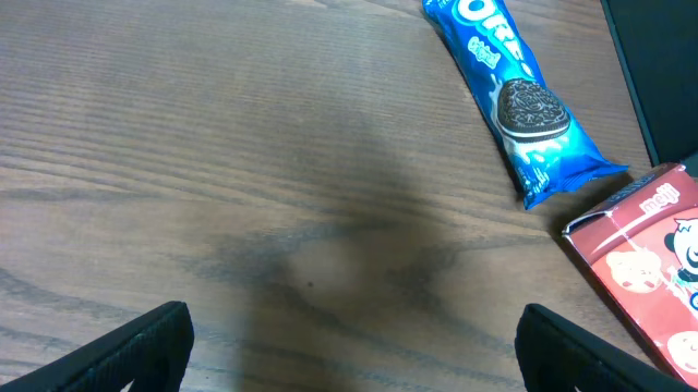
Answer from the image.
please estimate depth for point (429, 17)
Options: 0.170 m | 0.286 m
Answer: 0.286 m
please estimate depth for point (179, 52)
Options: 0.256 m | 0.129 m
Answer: 0.256 m
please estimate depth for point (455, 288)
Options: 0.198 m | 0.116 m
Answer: 0.198 m
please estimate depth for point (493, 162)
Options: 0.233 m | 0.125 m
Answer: 0.233 m
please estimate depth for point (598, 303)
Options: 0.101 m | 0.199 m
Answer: 0.199 m
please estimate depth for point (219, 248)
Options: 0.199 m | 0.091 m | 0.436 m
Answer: 0.199 m
